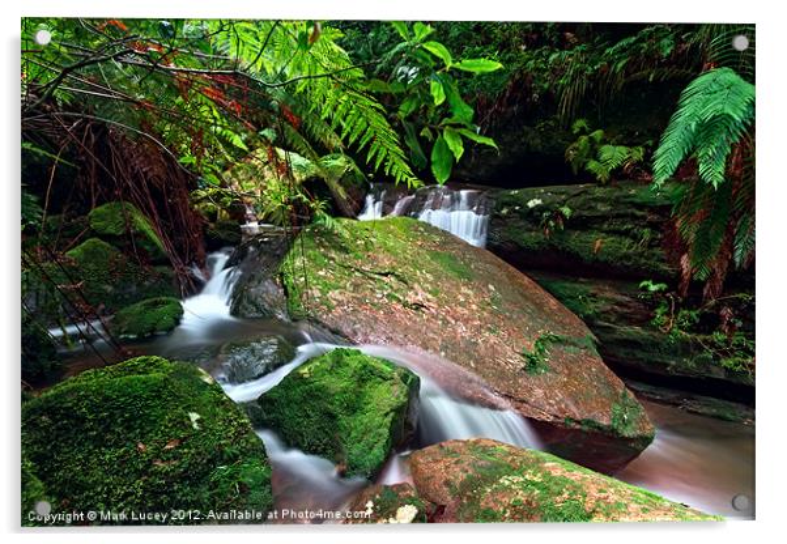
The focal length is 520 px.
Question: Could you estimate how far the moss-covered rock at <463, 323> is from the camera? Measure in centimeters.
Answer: 270.3 centimeters, roughly.

